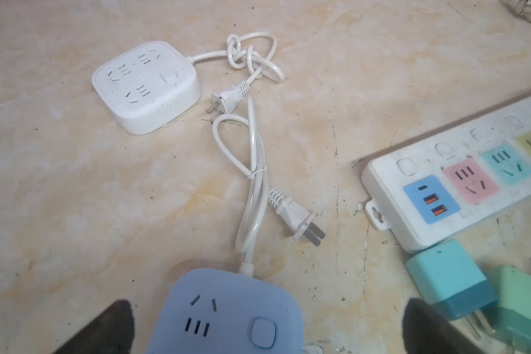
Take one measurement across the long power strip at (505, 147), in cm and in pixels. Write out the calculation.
Real size ≈ 8.3 cm
Edges: (491, 112), (526, 196)
Size in the image = √((526 - 491)² + (196 - 112)²) = 91 px
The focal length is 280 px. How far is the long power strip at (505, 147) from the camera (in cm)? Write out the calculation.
Distance = focal length · real size / size in the image = 280 · 8.3 / 91 = 25.5 cm
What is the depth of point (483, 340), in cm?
20.4
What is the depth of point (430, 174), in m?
0.240
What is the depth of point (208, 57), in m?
0.349
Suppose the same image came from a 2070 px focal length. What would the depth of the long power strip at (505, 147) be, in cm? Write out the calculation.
Distance = focal length · real size / size in the image = 2070 · 8.3 / 91 = 188.8 cm
